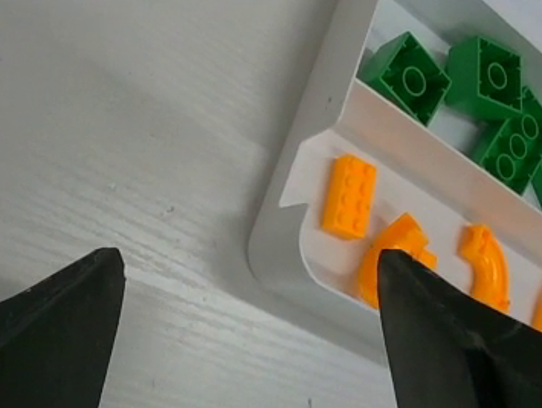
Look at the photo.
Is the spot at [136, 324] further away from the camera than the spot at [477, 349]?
Yes.
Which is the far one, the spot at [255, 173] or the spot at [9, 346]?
spot at [255, 173]
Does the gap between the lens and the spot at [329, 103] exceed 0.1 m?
Yes.
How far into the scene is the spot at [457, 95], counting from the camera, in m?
0.281
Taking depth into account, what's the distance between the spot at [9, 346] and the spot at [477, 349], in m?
0.068
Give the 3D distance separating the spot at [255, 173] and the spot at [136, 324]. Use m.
0.073
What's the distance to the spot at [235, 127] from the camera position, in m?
0.233
